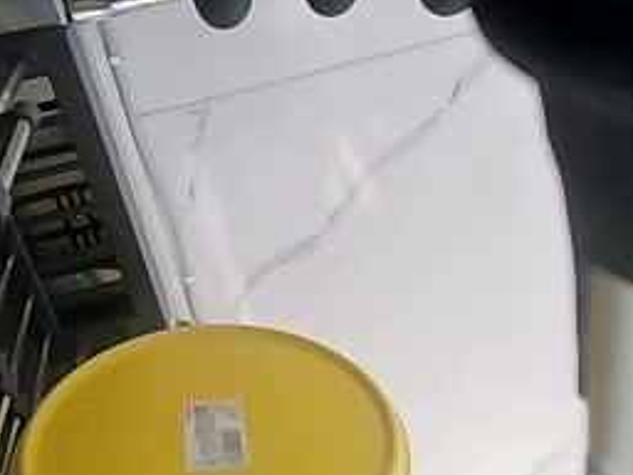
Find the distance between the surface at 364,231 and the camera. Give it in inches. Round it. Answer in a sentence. From the lens, the surface at 364,231 is about 27 inches away.
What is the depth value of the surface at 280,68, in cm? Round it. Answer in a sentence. The surface at 280,68 sits 60 centimeters from the camera.
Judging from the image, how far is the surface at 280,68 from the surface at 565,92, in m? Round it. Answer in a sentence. The distance of the surface at 280,68 from the surface at 565,92 is about 0.56 meters.
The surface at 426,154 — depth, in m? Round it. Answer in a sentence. In this image, the depth of the surface at 426,154 is roughly 0.67 meters.
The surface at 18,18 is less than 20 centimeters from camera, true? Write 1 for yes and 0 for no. 0
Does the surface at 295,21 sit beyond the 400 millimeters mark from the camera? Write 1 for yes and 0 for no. 1
